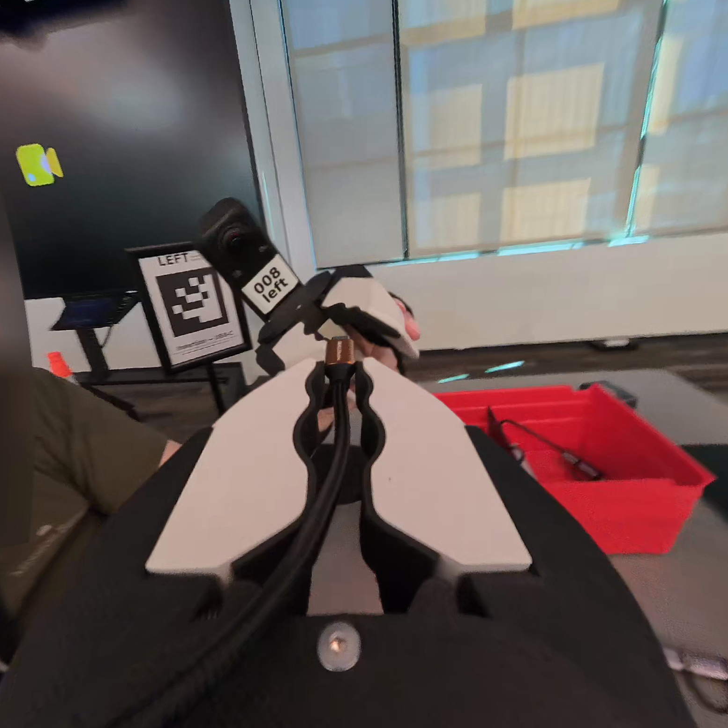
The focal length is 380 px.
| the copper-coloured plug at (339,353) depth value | 14.6 centimeters |
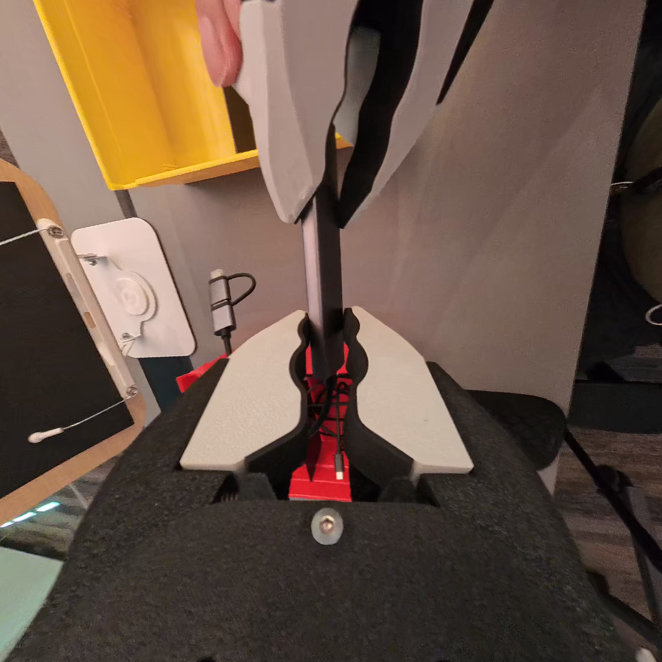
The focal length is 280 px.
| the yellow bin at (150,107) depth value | 33.3 centimeters |
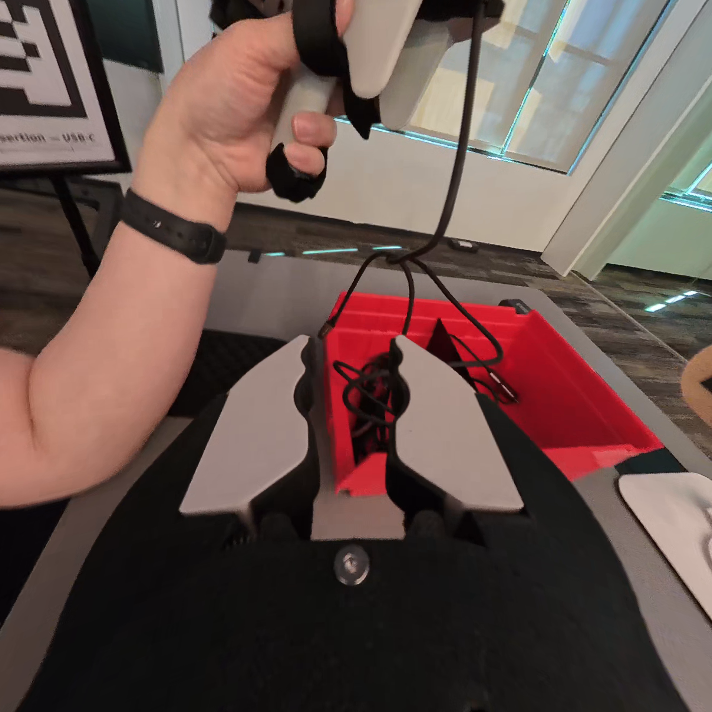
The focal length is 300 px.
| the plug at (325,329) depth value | 37.4 centimeters |
